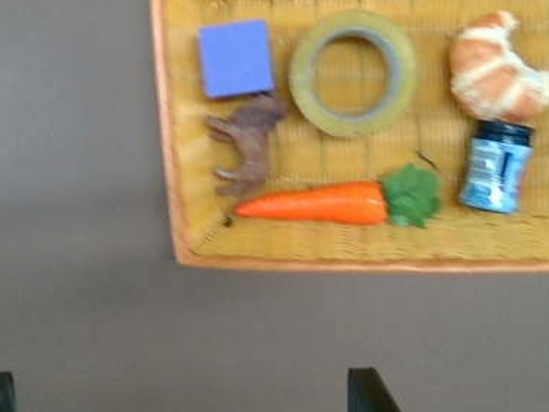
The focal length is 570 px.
Operator: How much does the blue-lidded can measure along its longest side?
Robot: 77 mm
